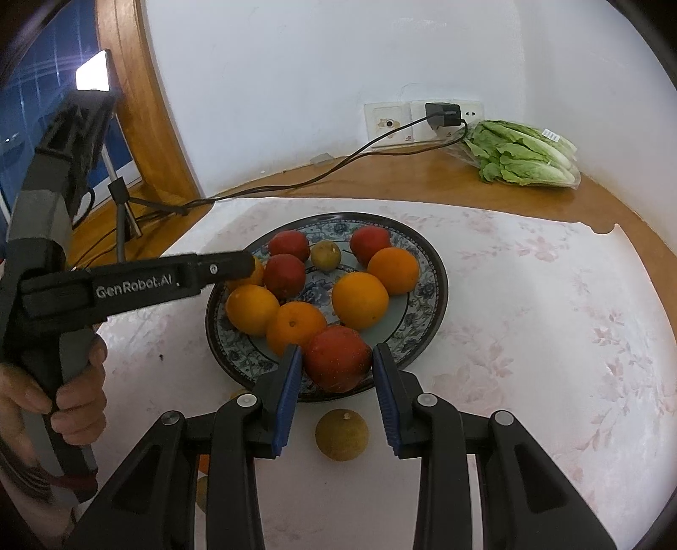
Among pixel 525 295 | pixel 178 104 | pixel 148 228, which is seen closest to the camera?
pixel 525 295

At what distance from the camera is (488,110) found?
0.397 m

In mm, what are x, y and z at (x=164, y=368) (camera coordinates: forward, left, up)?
(166, 138, -67)

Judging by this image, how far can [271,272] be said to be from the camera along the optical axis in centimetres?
17.9

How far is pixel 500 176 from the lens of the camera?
29.6 cm

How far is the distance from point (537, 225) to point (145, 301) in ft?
1.049

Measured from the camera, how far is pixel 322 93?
356mm

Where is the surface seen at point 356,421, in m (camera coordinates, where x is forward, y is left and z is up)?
(0.109, -0.008, -0.064)

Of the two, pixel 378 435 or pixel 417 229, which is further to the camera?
pixel 417 229

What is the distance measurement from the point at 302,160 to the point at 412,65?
0.282 m

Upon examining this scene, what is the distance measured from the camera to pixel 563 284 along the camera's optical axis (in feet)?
0.512

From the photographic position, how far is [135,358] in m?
0.176

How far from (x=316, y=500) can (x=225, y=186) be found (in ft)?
1.585

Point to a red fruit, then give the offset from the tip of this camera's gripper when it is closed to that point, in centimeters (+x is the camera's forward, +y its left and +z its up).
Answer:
(338, 358), offset (-1.9, 0.1, 0.5)

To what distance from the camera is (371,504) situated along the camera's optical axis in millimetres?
93

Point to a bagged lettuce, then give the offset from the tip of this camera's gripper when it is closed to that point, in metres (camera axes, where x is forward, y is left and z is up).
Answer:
(524, 157), offset (0.138, -0.263, 0.217)

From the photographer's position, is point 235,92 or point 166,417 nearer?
point 166,417

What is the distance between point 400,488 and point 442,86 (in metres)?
0.573

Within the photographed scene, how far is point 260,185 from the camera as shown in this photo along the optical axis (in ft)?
1.348

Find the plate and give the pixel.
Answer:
(427, 254)
